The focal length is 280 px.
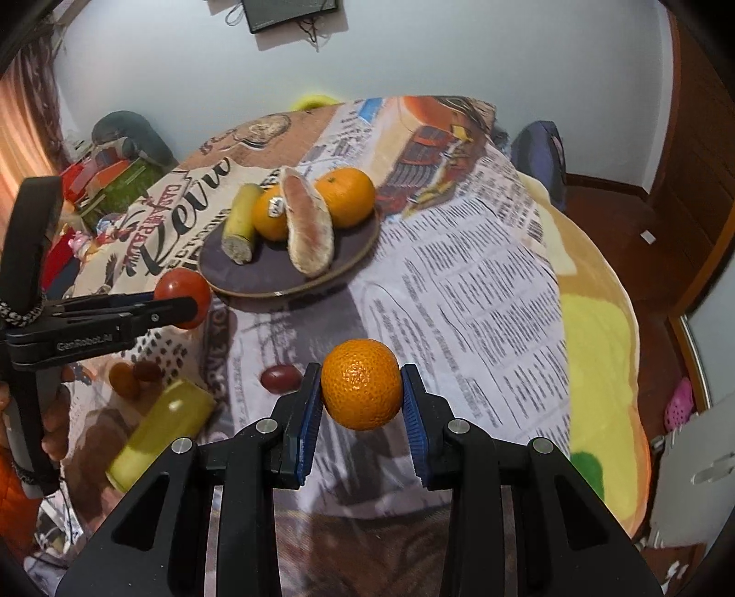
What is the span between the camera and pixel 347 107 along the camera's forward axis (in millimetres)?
520

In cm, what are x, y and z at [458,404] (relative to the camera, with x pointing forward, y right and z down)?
(16.1, 6.1, 6.2)

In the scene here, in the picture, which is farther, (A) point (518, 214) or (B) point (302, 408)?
(A) point (518, 214)

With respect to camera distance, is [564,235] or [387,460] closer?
[387,460]

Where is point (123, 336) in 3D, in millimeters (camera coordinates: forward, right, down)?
(109, -122, 17)

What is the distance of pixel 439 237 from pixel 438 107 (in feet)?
1.183

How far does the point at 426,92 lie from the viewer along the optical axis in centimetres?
99.7

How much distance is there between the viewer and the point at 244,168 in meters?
0.448

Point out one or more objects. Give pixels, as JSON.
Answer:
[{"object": "orange sleeve", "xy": [15, 496]}]

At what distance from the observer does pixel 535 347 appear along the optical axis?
0.572 feet

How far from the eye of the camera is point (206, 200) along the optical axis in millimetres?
398

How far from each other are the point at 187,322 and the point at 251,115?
138.8 centimetres

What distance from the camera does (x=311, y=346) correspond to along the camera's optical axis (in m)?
0.206

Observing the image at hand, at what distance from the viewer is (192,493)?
52 mm

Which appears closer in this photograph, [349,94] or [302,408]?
[302,408]

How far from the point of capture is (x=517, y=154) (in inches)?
41.61

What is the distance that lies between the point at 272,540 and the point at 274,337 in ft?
0.587

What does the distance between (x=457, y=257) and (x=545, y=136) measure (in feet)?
4.019
